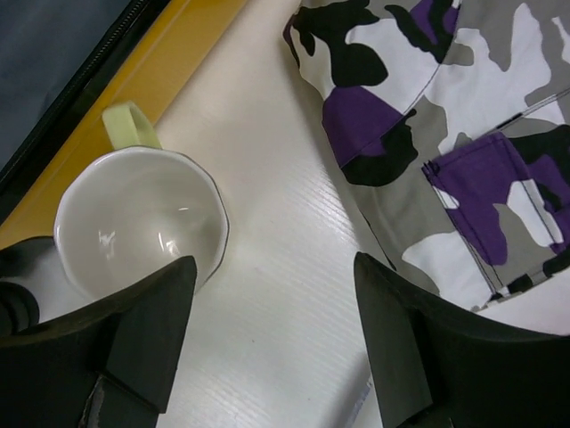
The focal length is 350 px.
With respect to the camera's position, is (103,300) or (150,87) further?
(150,87)

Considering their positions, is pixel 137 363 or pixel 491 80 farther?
pixel 491 80

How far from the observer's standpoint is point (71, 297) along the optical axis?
268 millimetres

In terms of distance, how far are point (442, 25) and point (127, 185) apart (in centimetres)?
24.7

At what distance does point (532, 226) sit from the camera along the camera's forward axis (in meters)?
0.243

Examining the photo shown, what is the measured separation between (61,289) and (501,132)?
35.5 centimetres

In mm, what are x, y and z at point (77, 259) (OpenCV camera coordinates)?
(-102, 21, 170)

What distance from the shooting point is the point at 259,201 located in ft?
0.929

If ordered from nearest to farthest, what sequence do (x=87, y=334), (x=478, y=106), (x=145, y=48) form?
(x=87, y=334), (x=145, y=48), (x=478, y=106)

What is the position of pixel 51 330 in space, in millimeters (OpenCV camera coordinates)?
(-49, 24, 73)

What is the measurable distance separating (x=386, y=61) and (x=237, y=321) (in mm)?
224

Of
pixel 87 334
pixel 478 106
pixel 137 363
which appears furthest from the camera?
pixel 478 106

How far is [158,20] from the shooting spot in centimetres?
18.8

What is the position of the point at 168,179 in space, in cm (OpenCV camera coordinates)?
(-6.5, -2.0, 19.5)

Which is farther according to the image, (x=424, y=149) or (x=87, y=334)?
(x=424, y=149)

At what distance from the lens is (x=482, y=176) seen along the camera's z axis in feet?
0.807

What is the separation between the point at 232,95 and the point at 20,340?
0.257 meters

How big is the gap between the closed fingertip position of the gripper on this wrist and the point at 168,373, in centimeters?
5.8

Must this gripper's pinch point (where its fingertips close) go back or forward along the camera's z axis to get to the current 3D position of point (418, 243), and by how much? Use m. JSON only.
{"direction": "forward", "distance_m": 0.090}

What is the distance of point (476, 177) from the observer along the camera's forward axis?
24.6 centimetres

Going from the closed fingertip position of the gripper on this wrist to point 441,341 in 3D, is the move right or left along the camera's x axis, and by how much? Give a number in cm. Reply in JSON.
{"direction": "right", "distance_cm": 3.5}

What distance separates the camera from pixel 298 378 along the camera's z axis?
0.896 feet

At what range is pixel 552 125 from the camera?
262mm

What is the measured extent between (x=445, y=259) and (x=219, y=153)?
0.187m

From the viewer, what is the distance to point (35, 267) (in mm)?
268

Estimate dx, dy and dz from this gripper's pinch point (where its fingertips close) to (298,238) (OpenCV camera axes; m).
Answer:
(0.015, -0.002, 0.133)

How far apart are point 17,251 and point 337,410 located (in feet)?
0.830
